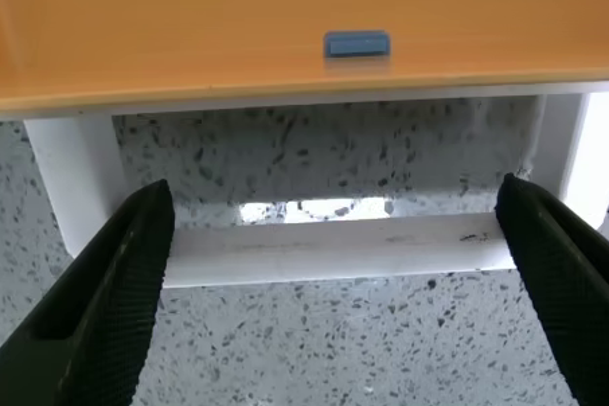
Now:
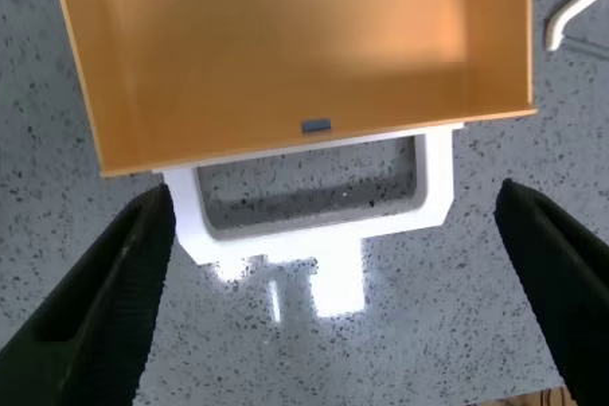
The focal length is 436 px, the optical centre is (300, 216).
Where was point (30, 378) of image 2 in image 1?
on the gripper
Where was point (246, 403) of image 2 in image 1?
out of view
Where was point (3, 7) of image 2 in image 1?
out of view
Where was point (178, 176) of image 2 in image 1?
hidden
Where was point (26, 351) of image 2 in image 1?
on the gripper
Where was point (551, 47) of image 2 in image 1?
out of view
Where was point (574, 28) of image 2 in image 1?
out of view
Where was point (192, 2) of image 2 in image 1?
out of view
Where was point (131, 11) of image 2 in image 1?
out of view
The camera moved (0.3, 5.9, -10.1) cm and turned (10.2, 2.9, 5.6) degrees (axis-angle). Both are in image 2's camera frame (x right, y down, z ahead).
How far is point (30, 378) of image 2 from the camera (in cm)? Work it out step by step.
In image 1: it moves with the camera, so can't triangulate
Estimated depth ~ 6.6 cm
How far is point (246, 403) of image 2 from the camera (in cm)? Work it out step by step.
In image 1: out of view, so can't triangulate
Estimated depth ~ 28.7 cm
